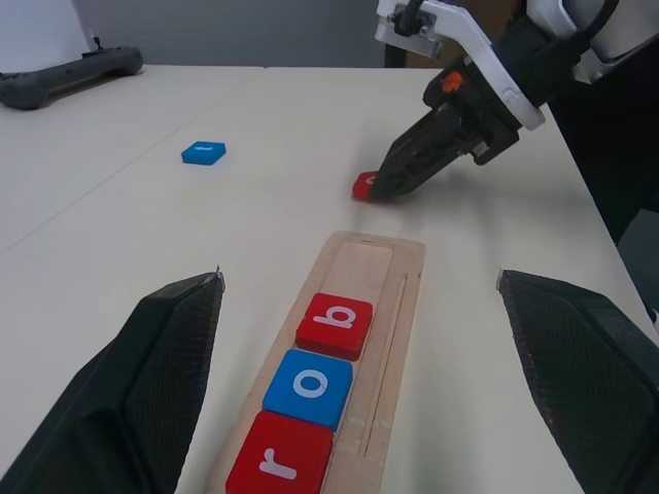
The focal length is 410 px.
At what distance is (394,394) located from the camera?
16.8 centimetres

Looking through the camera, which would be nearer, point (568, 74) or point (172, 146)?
point (568, 74)

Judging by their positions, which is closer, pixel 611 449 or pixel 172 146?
pixel 611 449

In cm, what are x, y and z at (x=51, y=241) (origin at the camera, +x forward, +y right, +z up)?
(29.7, -20.4, 0.6)

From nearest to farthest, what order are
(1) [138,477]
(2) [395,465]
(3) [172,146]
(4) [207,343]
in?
(1) [138,477], (4) [207,343], (2) [395,465], (3) [172,146]

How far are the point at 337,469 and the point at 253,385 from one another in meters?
0.06

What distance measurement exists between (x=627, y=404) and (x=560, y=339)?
1.7 cm

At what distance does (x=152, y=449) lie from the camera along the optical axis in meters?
0.07

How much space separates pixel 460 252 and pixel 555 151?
0.20 meters

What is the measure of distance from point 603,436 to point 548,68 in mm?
229

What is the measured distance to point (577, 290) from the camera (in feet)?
0.27

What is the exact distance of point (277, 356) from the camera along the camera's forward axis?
0.19 meters

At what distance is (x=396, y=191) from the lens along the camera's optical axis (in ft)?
1.00

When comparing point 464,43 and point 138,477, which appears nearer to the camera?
point 138,477

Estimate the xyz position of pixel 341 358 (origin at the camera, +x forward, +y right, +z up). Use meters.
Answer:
(0.182, 0.005, -0.049)

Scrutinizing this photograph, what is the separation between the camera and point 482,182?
33.9cm

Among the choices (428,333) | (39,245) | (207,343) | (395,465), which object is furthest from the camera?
(39,245)

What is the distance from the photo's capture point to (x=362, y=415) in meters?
0.16

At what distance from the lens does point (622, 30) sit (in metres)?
0.22

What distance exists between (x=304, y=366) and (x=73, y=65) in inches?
25.80

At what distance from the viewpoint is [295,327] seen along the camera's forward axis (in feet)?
0.67

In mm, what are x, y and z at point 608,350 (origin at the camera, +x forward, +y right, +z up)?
(66, 46, -17)

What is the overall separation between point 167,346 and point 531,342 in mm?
75
